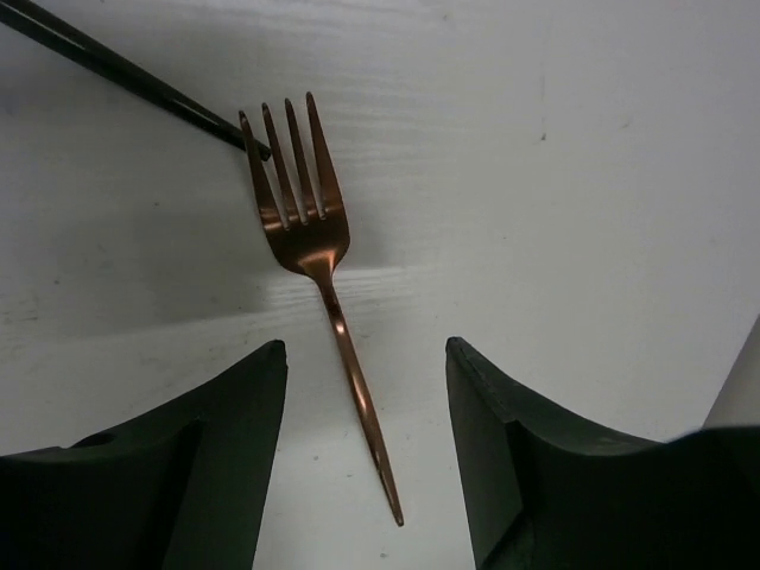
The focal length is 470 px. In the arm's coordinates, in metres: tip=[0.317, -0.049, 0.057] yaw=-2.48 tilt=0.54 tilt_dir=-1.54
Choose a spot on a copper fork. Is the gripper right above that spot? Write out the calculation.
Copper fork: at (303, 227)
Spot straight below the gripper: (342, 309)
Error right in the picture ≈ -0.013 m
Error up in the picture ≈ 0.034 m
Picture right, in the arm's axes = (cos(yaw), sin(yaw)) = (cos(-2.48), sin(-2.48)) = (-0.789, -0.614)
Picture up, in the arm's axes = (-sin(yaw), cos(yaw)) = (0.614, -0.789)
Move = error right * picture right + error up * picture up = -0.013 * (-0.789, -0.614) + 0.034 * (0.614, -0.789) = (0.031, -0.019) m
Target = tip + move = (0.317, -0.049) + (0.031, -0.019) = (0.348, -0.068) m
Length of the move = sqrt(0.031^2 + (-0.019)^2) = 0.036 m
Lined up (within 0.02 m)? 0.036 >= 0.02, so no
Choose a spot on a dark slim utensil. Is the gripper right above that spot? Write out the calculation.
Dark slim utensil: at (120, 70)
Spot straight below the gripper: (342, 309)
Error right in the picture ≈ -0.056 m
Error up in the picture ≈ 0.081 m
Picture right, in the arm's axes = (cos(yaw), sin(yaw)) = (cos(-2.48), sin(-2.48)) = (-0.789, -0.614)
Picture up, in the arm's axes = (-sin(yaw), cos(yaw)) = (0.614, -0.789)
Move = error right * picture right + error up * picture up = -0.056 * (-0.789, -0.614) + 0.081 * (0.614, -0.789) = (0.094, -0.030) m
Target = tip + move = (0.317, -0.049) + (0.094, -0.030) = (0.411, -0.079) m
Length of the move = sqrt(0.094^2 + (-0.030)^2) = 0.099 m
Lined up (within 0.02 m)? 0.099 >= 0.02, so no
